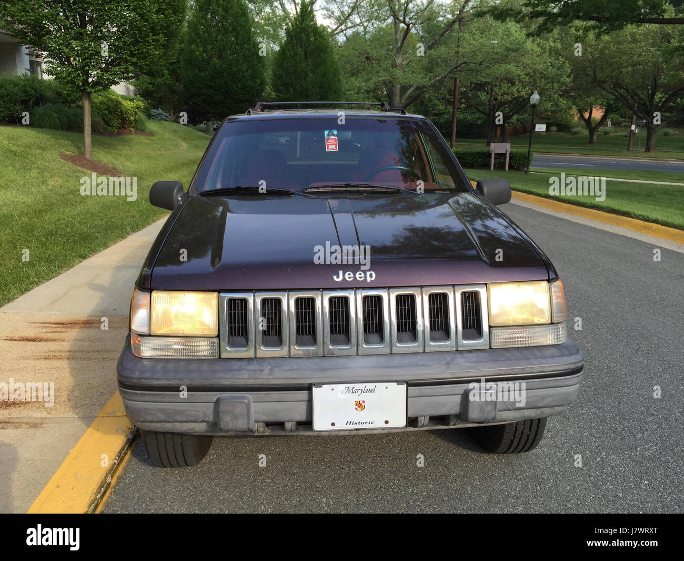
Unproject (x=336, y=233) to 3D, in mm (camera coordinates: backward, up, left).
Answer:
(-2742, 213, 25)

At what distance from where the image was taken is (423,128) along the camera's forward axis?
14.0 ft

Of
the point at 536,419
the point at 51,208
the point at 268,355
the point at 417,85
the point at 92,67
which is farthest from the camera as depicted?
the point at 417,85

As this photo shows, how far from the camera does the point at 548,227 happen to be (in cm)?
1052

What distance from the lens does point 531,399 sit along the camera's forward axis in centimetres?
254

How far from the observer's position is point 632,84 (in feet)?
160

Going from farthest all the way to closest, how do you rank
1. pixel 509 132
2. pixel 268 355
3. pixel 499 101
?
pixel 509 132, pixel 499 101, pixel 268 355

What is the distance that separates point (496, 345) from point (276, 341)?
0.93m

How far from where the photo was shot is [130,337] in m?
2.62

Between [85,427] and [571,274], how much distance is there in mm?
5566

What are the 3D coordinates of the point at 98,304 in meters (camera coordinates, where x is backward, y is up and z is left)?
(-5.51, -0.22, 2.23)

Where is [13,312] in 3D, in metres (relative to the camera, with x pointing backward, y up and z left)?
(-5.21, -0.27, 2.84)

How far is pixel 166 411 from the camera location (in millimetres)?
2443

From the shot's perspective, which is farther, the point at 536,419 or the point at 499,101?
the point at 499,101

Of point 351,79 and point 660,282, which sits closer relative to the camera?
point 660,282

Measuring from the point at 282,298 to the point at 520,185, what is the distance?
1618cm

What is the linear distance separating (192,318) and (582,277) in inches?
217

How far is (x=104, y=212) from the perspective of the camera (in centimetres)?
1041

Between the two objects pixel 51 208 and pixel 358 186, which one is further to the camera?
pixel 51 208

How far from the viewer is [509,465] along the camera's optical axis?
9.89 ft

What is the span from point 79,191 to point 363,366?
11375 millimetres

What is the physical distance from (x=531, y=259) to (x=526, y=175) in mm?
20965

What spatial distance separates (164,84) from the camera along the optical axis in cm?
3688
